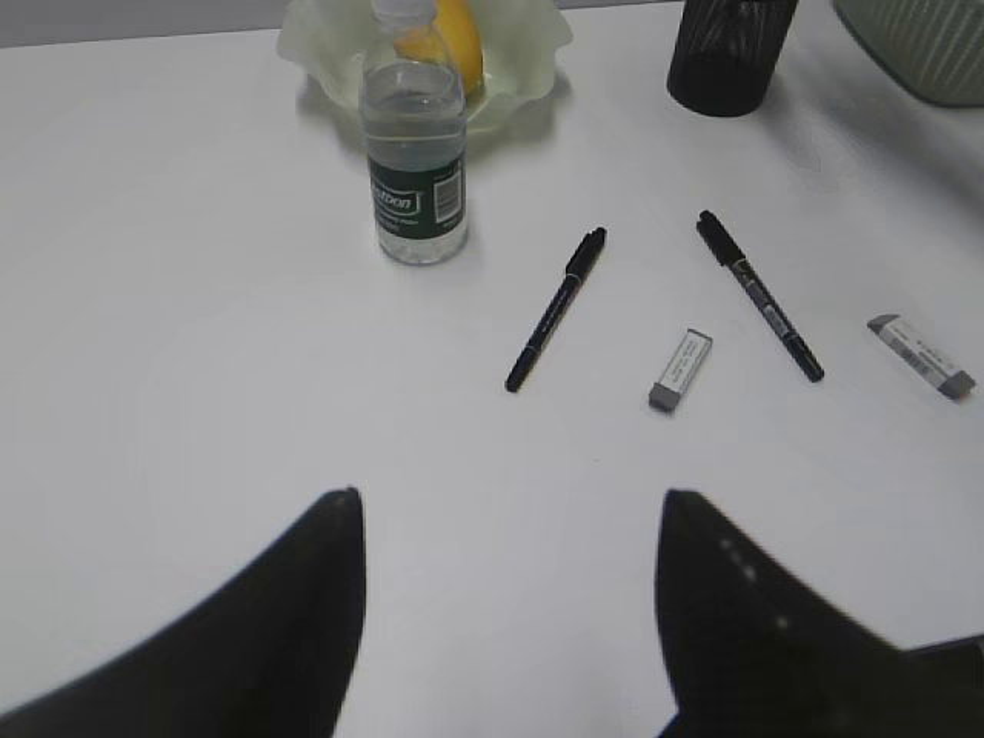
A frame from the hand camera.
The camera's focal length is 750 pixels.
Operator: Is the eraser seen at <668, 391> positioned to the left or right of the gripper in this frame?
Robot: right
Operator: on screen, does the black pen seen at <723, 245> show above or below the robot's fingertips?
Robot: Above
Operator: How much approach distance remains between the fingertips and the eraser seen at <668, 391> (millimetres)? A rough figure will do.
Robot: 279
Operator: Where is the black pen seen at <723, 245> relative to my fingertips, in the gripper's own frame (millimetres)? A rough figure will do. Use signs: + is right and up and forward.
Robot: (145, -46, 382)
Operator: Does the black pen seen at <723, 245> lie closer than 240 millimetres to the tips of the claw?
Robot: No
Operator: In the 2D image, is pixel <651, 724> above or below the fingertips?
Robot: Below
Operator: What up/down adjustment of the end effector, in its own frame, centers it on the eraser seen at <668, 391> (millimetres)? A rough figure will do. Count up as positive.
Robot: -102
